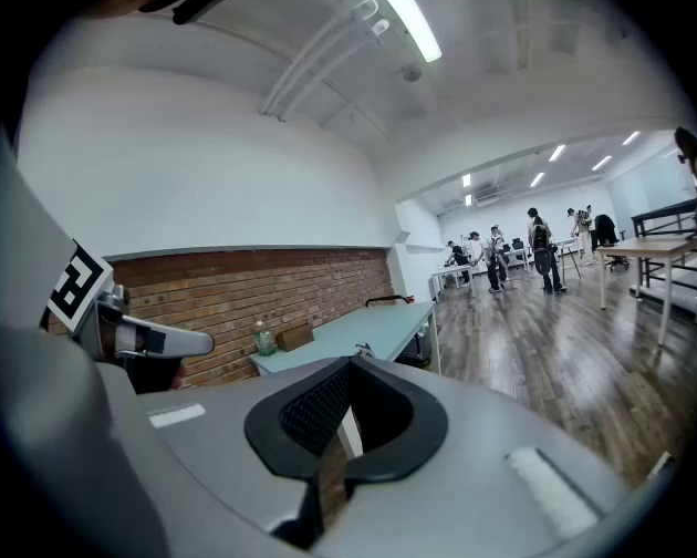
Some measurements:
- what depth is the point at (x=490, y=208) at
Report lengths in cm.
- 436.4 centimetres
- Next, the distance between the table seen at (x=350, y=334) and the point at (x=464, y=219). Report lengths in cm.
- 622.1 centimetres
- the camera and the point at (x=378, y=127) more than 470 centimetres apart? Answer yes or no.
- no
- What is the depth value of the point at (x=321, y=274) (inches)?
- 58.3 inches
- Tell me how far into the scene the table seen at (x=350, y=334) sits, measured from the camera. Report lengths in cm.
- 97.1 centimetres
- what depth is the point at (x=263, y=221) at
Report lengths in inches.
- 39.9 inches
